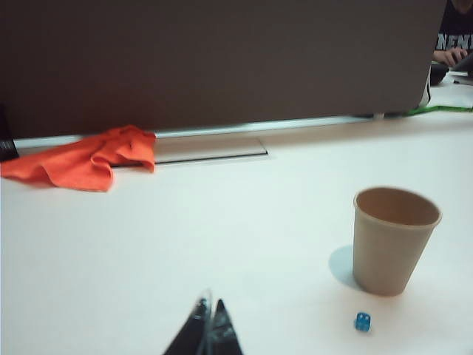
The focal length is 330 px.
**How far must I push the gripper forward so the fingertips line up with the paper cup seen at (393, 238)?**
Approximately 17.0 cm.

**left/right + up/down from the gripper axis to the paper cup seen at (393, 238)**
Right 14.0 cm and down 11.0 cm.

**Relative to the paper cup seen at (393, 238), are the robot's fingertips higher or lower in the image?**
Lower.

